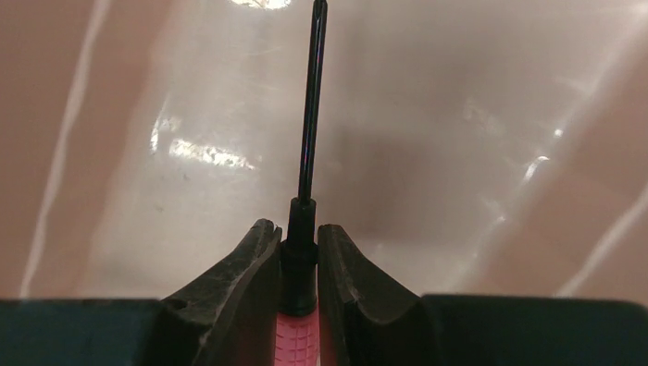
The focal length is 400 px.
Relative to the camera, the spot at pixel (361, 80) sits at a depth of 0.15m.
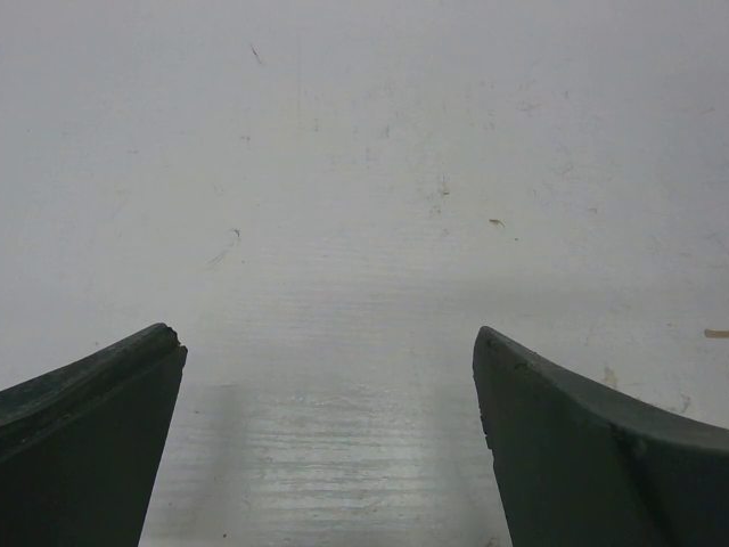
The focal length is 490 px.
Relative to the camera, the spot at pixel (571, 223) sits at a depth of 0.22m.
